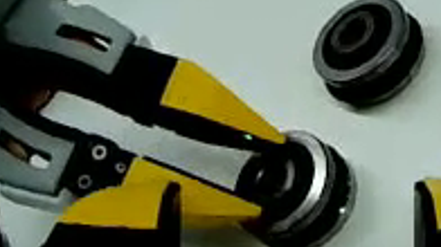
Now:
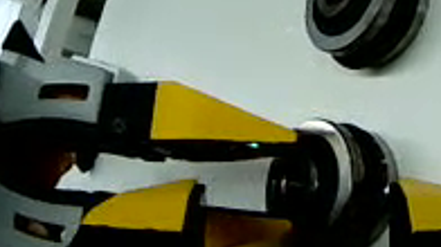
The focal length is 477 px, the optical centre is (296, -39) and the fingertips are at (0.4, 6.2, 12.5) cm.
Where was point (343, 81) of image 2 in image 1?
[330, 109]
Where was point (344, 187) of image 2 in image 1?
[313, 194]
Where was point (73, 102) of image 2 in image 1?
[89, 48]
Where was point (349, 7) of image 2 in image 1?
[358, 51]
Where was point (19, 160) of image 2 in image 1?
[11, 81]
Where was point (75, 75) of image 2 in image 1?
[98, 25]
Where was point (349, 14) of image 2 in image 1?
[356, 57]
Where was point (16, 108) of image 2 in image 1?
[30, 35]
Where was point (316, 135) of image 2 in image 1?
[300, 144]
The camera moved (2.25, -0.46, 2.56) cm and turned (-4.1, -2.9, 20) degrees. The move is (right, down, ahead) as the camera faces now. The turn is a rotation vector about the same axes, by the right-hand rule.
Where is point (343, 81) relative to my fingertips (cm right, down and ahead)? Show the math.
In image 1: (330, 109)
Lens distortion: small
With the camera's turn undone = (330, 109) rotated by (4.1, 2.9, -20) degrees = (395, 50)
Disparity in x = 395 - 343 = 52 px
Pixels from centre = 395 - 296 = 99 px
Depth = (focal length × move right - pixels from centre × move ahead) / disparity = (477 × 2.25 - 99 × 2.56) / 52 = (1073.25 - 253.44) / 52 = 819.81 / 52 = 15.8 cm
Right of the camera ≈ 1.6 cm
Down from the camera ≈ 4.1 cm
From the fingertips = (right, down, depth) - fingertips = (1.6, 4.1, 15.8) - (0.4, 6.2, 12.5) = (1.2, -2.1, 3.3) cm
Between the fingers? no
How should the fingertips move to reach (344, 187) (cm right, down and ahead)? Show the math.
In image 1: (313, 194)
Lens distortion: too large to triangulate
Depth by eye ≈ 11.6 cm
Right of the camera ≈ 1.3 cm
Down from the camera ≈ 6.0 cm
From the fingertips = (right, down, depth) - fingertips = (1.3, 6.0, 11.6) - (0.4, 6.2, 12.5) = (0.9, -0.2, -0.9) cm
Between the fingers? yes
